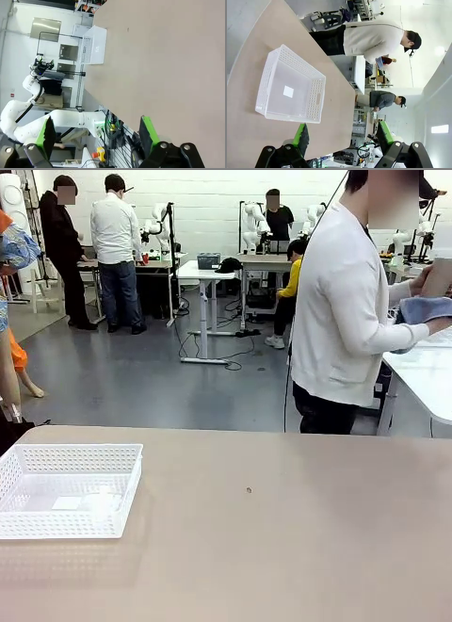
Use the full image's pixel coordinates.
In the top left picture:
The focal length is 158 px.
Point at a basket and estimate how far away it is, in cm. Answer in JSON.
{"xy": [94, 45], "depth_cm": 80.7}
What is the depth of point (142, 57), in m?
0.498
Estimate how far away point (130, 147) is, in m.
0.670
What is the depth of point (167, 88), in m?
0.376
